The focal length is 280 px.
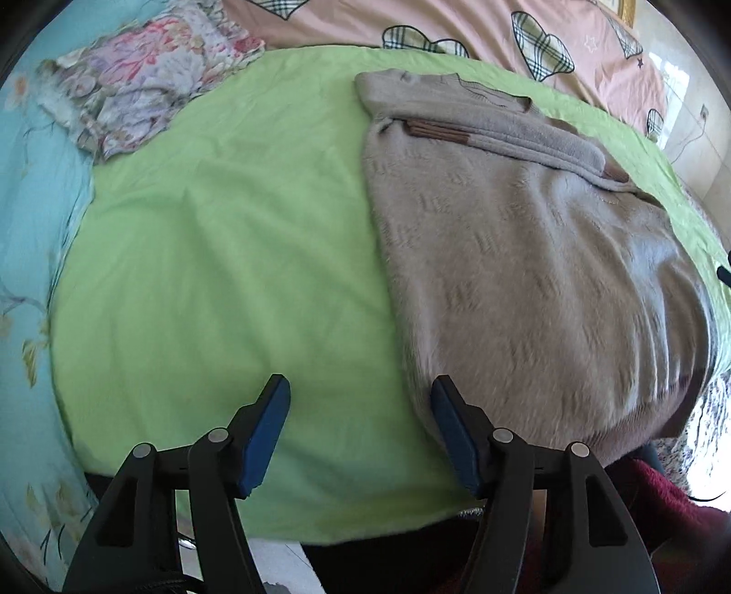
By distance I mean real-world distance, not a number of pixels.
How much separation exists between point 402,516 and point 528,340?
11.0cm

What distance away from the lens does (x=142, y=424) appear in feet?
0.357

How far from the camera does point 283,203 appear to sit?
0.181 m

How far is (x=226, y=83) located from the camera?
33.9 cm

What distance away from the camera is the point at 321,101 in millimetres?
287

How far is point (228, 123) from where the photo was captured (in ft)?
0.861

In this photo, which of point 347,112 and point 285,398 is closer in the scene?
point 285,398

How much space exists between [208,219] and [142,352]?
0.099 m

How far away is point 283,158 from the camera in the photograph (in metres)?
0.216

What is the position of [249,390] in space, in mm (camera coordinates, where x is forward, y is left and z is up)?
(121, 52, -39)

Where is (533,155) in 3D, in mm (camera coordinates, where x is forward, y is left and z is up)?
(243, -199, 173)

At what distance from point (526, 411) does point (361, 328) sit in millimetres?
95

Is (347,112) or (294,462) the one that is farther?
(347,112)

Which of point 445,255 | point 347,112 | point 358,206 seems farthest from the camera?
point 347,112

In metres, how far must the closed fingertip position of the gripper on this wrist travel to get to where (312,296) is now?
0.049

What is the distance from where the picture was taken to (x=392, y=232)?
0.167m

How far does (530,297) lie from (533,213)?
8.9cm

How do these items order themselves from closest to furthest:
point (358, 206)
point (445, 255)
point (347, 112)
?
point (445, 255) < point (358, 206) < point (347, 112)

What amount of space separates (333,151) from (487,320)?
191 mm

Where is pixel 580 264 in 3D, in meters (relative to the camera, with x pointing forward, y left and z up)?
(0.166, -0.169, 0.032)

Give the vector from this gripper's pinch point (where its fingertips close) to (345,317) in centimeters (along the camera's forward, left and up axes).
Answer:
(1.1, 0.7, 2.9)

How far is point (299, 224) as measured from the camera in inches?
6.73

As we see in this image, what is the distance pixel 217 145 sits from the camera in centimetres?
23.4

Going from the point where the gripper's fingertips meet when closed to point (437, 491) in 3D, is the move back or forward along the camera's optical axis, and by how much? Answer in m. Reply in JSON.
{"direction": "back", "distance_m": 0.026}

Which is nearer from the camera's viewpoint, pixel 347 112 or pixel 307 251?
pixel 307 251

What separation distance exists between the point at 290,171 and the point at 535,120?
30.0 centimetres

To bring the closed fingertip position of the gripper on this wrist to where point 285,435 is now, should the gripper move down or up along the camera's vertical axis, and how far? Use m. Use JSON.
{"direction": "down", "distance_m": 0.023}
